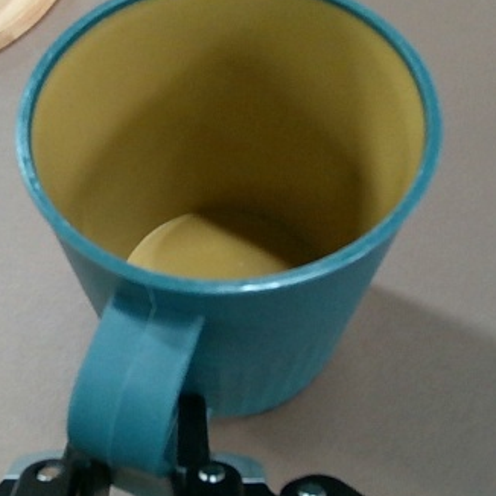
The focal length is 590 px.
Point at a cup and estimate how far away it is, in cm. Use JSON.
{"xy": [228, 131], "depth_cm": 17.5}
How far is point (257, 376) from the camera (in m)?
0.139
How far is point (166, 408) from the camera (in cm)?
10.1
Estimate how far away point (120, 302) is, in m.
0.109
